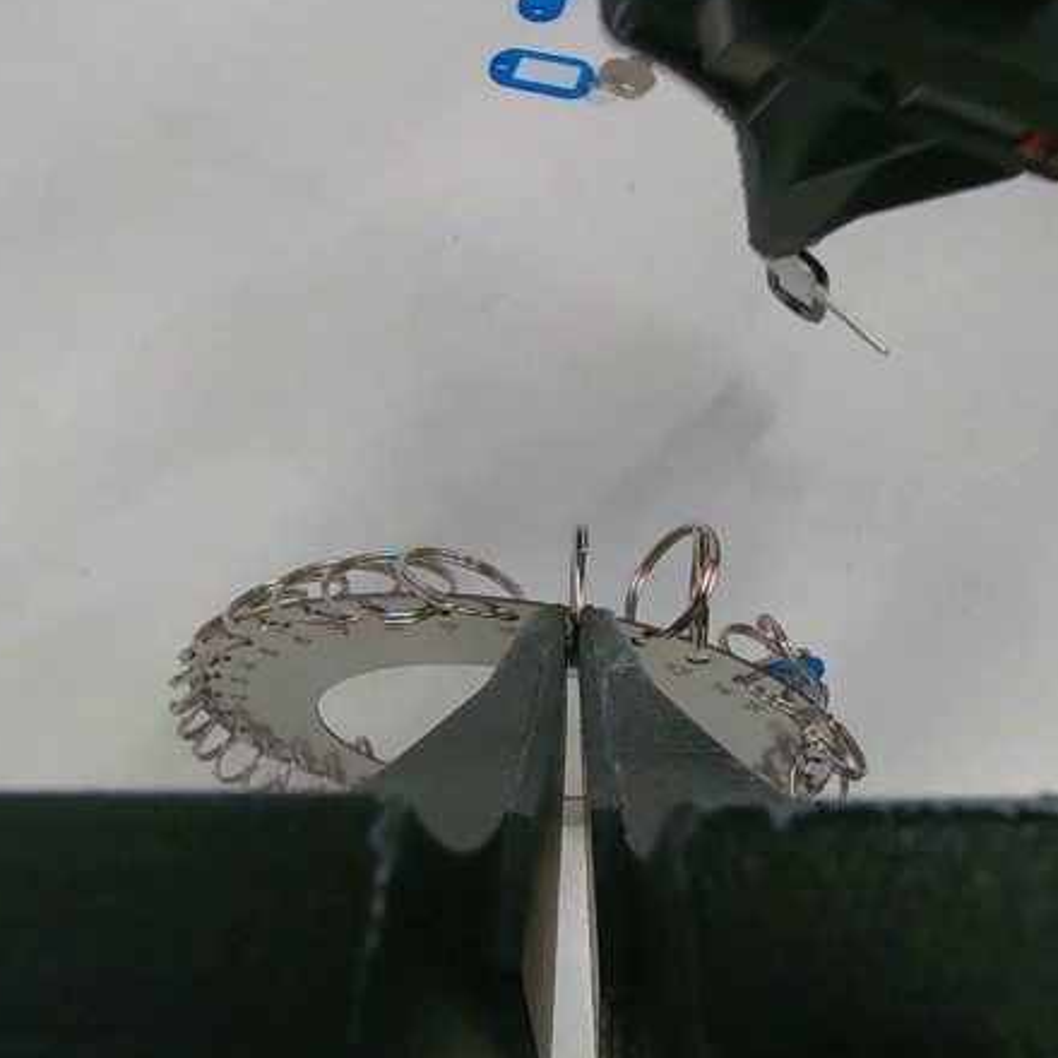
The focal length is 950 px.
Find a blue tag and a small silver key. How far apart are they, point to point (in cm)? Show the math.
Blue tag: at (547, 73), depth ~ 42.0 cm
Small silver key: at (628, 78), depth ~ 42.1 cm
Offset in the image plane ~ 3.7 cm
Depth offset = 42.1 - 42.0 = 0.1 cm
Straight-line distance = sqrt(offset in the image plane**2 + depth offset**2) = sqrt(3.7**2 + 0.1**2) = 3.7 cm
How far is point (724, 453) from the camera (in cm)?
32.8
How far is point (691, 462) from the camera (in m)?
0.33
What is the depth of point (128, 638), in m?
0.29
